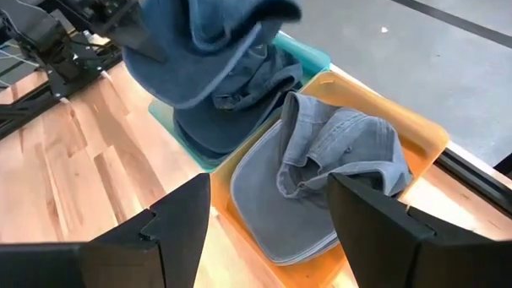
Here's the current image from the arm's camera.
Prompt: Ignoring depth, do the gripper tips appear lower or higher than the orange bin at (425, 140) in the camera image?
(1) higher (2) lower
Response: 2

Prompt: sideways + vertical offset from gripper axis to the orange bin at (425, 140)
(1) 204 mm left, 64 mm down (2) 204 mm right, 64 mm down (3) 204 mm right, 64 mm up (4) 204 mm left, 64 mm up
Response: 2

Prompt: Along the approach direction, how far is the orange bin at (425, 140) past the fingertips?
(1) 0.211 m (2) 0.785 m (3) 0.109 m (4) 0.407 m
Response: 1

